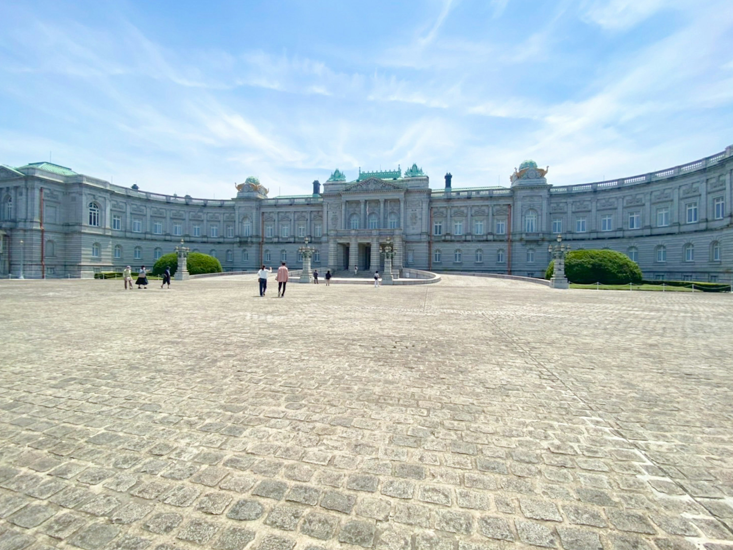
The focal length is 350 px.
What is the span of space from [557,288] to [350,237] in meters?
32.6

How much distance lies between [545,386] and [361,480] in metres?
3.58

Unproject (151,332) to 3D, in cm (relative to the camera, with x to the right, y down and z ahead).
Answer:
(-542, 145, 893)

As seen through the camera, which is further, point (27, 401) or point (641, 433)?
point (27, 401)

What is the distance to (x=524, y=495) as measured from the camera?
2885 millimetres

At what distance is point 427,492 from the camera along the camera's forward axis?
9.58 feet

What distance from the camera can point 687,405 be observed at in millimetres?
4704

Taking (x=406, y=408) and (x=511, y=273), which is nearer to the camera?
(x=406, y=408)

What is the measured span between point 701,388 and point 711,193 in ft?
165

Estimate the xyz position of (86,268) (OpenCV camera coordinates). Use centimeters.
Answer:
(-4123, -103, 5201)

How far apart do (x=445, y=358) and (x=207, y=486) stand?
4819mm

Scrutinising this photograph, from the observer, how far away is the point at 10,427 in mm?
3999

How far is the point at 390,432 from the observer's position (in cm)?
390

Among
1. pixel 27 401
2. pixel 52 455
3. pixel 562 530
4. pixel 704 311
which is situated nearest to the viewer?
pixel 562 530

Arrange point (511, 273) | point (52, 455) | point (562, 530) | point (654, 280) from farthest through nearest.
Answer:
1. point (511, 273)
2. point (654, 280)
3. point (52, 455)
4. point (562, 530)

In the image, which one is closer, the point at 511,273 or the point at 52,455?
the point at 52,455

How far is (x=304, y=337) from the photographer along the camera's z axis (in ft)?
28.1

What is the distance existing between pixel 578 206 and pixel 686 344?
177ft

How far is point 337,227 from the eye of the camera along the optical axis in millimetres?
62583

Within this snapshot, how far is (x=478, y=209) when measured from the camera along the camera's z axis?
5882cm

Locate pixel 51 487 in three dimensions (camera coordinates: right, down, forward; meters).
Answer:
(-2.62, 1.77, 2.95)

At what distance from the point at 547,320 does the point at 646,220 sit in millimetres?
49277

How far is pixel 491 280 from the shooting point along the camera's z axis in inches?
1681
